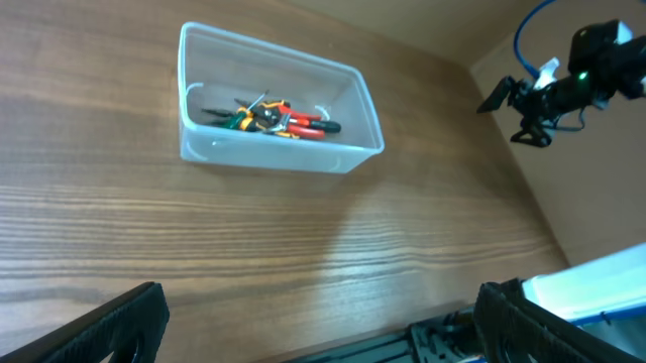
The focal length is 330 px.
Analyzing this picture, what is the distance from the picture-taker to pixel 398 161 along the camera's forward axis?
690mm

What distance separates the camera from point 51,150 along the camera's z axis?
0.383 metres

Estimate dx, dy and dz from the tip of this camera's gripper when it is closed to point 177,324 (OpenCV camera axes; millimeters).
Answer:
(-164, 125, 268)

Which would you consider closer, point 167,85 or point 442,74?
point 167,85

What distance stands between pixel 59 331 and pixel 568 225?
108.9 centimetres

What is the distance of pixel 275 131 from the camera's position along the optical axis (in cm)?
52.8

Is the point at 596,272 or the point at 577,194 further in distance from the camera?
the point at 577,194

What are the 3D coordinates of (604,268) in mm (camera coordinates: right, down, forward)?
(325, 100, 377)

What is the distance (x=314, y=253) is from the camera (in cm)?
49.1

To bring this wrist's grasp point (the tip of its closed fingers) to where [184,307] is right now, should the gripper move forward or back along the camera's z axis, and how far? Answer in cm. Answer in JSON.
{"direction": "forward", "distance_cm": 27.9}

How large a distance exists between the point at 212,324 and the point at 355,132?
379 mm

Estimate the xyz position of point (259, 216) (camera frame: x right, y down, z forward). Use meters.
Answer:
(-0.093, 0.049, 0.476)

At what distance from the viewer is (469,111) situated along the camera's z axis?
3.178 ft

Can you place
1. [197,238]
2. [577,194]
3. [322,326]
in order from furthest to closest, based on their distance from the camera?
[577,194]
[322,326]
[197,238]

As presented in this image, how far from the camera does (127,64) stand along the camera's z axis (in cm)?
48.6

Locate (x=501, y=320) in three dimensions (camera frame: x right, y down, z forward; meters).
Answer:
(0.045, 0.035, 0.083)

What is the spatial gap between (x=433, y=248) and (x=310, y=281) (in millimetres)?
277

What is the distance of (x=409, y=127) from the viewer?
77.2 cm

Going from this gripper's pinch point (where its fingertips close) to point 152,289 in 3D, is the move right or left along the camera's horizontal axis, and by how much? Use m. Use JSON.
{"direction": "left", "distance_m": 0.046}

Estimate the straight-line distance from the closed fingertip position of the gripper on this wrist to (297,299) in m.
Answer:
0.373

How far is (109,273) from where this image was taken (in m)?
0.355

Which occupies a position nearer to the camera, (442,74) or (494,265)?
(494,265)

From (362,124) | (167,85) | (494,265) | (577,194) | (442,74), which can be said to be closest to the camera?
(167,85)

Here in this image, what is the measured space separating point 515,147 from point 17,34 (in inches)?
45.28

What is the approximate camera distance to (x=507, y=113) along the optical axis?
1032mm

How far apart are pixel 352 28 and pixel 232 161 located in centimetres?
57.2

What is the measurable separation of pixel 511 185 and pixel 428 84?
1.175 ft
